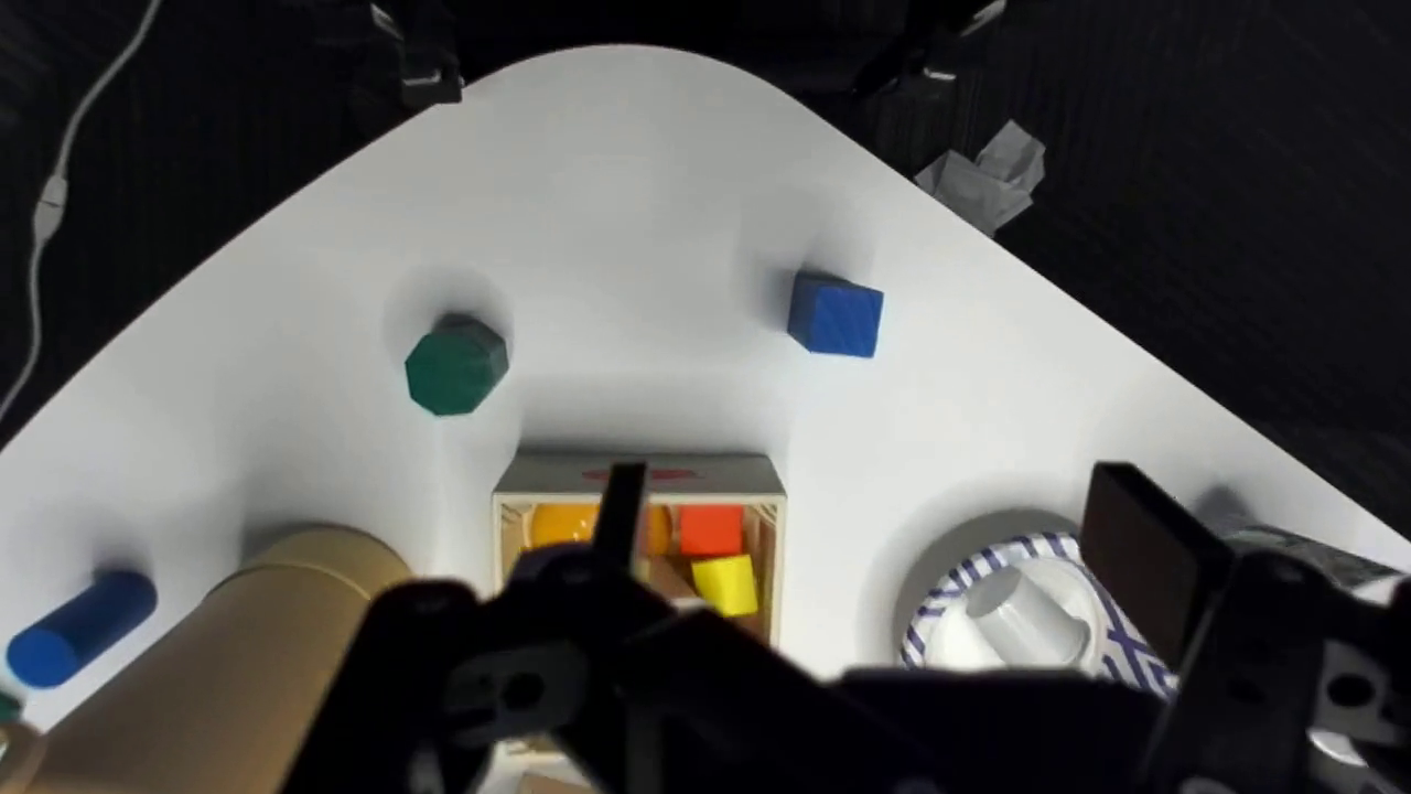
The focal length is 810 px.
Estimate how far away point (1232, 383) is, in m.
1.343
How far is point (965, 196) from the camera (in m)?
1.198
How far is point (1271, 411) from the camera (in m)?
1.362
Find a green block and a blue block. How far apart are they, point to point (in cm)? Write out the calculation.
Green block: at (458, 360), depth ≈ 35.8 cm
Blue block: at (835, 307), depth ≈ 36.7 cm
Gap across the image ≈ 17.0 cm
Depth gap = 36.7 - 35.8 = 0.9 cm
Total distance = sqrt(gap across the image^2 + depth gap^2) = sqrt(17.0^2 + 0.9^2) = 17.0 cm
